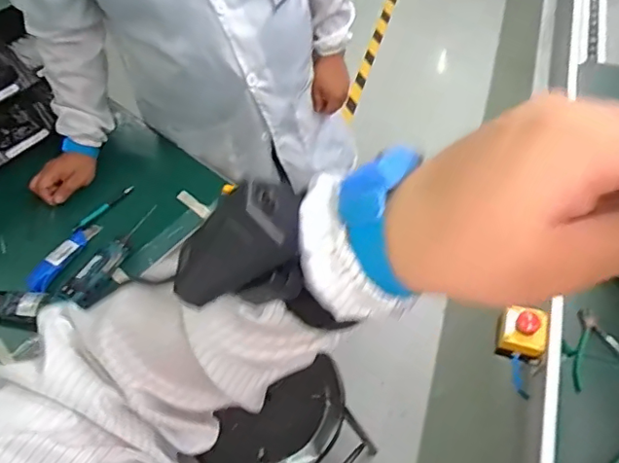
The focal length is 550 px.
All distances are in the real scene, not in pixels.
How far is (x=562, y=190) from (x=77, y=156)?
3.064ft

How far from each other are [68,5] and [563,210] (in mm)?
848

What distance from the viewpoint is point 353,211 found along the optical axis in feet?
0.78

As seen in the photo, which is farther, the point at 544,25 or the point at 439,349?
the point at 544,25

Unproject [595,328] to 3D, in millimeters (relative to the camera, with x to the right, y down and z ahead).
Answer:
(479, 162, 916)

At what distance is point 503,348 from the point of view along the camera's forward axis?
0.96 m

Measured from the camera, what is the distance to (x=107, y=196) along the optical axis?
3.189 ft

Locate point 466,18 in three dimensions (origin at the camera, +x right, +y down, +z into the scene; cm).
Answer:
(69.3, -93.7, 240.8)

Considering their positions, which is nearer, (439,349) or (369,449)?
(369,449)

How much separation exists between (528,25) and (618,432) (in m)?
1.98

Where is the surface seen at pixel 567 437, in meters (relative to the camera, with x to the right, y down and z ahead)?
(0.400, 0.318, 0.845)

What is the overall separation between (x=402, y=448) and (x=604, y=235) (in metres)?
1.29

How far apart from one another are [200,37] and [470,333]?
1.07m

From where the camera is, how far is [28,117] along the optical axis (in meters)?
1.06

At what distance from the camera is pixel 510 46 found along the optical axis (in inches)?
93.61

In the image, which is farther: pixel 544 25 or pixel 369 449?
pixel 544 25

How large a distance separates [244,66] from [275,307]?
686 mm

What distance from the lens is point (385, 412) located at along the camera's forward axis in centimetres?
142.6

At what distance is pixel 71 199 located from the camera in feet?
3.13

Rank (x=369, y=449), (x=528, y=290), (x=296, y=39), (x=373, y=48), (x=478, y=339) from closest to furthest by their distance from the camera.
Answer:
(x=528, y=290) < (x=296, y=39) < (x=369, y=449) < (x=478, y=339) < (x=373, y=48)

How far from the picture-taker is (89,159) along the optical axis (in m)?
0.98

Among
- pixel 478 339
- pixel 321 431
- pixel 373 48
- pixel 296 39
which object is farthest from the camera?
pixel 373 48

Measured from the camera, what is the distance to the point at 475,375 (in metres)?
1.44
